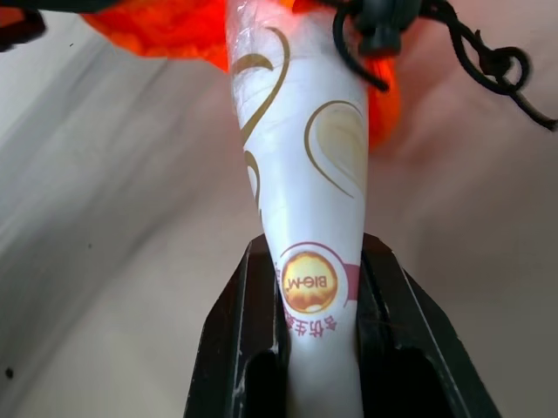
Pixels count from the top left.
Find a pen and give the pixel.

Not visible.

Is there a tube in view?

Yes.

